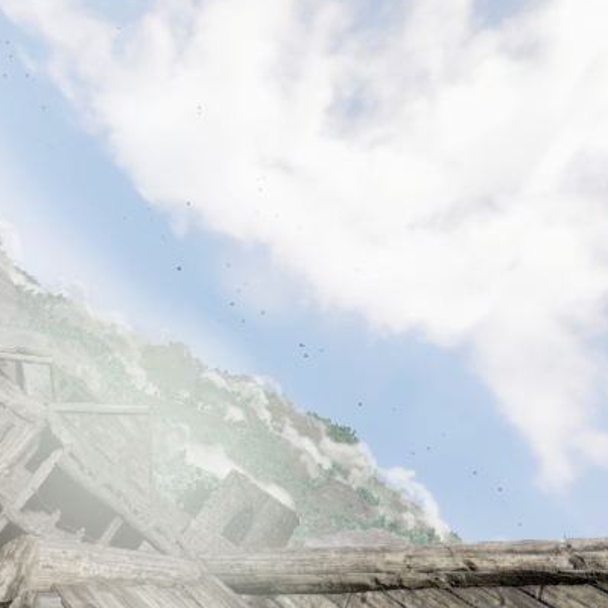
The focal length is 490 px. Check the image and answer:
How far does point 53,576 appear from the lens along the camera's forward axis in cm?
315

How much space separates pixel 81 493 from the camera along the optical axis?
62.5 feet

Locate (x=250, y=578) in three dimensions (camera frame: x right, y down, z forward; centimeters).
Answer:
(-61, 295, 507)

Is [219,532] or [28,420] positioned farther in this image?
[219,532]

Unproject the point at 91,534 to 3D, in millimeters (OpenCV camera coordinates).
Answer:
(-9514, 10308, 20078)

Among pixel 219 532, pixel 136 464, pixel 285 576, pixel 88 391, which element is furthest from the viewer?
pixel 88 391

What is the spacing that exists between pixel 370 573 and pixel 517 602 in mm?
1283

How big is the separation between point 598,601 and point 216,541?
32.8 m

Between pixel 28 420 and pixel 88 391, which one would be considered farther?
pixel 88 391

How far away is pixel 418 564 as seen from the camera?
4.86 metres

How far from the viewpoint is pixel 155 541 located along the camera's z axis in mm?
20462

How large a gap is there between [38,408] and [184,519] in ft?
70.6

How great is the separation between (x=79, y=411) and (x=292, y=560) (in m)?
16.6

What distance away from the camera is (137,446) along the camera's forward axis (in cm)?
2171

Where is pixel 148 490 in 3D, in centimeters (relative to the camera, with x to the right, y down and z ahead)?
(-779, 924, 2271)

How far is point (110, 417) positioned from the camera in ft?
66.3

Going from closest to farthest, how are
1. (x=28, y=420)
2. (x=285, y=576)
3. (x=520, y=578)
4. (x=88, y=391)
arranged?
1. (x=520, y=578)
2. (x=285, y=576)
3. (x=28, y=420)
4. (x=88, y=391)

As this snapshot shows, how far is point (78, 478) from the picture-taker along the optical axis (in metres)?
16.5

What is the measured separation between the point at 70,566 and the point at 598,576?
4.47 metres

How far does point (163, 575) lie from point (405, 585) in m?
2.35

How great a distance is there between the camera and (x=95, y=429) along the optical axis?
64.5 feet

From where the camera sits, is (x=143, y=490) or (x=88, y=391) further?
(x=88, y=391)

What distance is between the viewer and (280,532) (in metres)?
33.0
